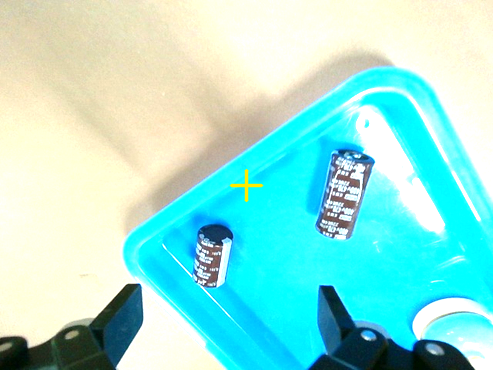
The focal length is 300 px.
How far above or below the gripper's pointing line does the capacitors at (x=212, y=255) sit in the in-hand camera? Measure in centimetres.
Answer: Up 0.3cm
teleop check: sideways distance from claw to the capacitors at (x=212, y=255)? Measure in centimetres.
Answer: Left 1.9cm
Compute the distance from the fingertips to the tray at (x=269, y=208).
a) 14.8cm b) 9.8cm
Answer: b
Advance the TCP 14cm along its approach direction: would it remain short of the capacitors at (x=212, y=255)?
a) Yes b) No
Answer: b
